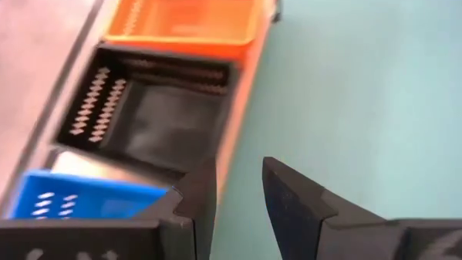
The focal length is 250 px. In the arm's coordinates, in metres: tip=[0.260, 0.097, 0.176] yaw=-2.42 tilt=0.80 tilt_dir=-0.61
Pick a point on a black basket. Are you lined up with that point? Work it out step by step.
Black basket: pixel (149, 110)
Spot straight below the gripper: (266, 207)
Offset right in the picture ≈ -0.122 m
Offset up in the picture ≈ 0.103 m
Picture right, in the arm's axes = (cos(yaw), sin(yaw)) = (cos(-2.42), sin(-2.42)) = (-0.751, -0.661)
Picture up, in the arm's axes = (-sin(yaw), cos(yaw)) = (0.661, -0.751)
Move = offset right · picture right + offset up · picture up = -0.122 · (-0.751, -0.661) + 0.103 · (0.661, -0.751) = (0.160, 0.003) m
New position = tip + move = (0.260, 0.097) + (0.160, 0.003) = (0.420, 0.100) m
Length of the move = √(0.160² + 0.003²) = 0.160 m
Lined up (within 0.02 m)? 0.160 ≥ 0.02, so no
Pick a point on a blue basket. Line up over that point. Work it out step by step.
Blue basket: pixel (58, 195)
Spot straight below the gripper: (266, 207)
Offset right in the picture ≈ -0.183 m
Offset up in the picture ≈ 0.005 m
Picture right, in the arm's axes = (cos(yaw), sin(yaw)) = (cos(-2.42), sin(-2.42)) = (-0.751, -0.661)
Picture up, in the arm's axes = (-sin(yaw), cos(yaw)) = (0.661, -0.751)
Move = offset right · picture right + offset up · picture up = -0.183 · (-0.751, -0.661) + 0.005 · (0.661, -0.751) = (0.141, 0.117) m
New position = tip + move = (0.260, 0.097) + (0.141, 0.117) = (0.401, 0.214) m
Length of the move = √(0.141² + 0.117²) = 0.183 m
Lined up before moving (within 0.02 m)? 0.183 ≥ 0.02, so no
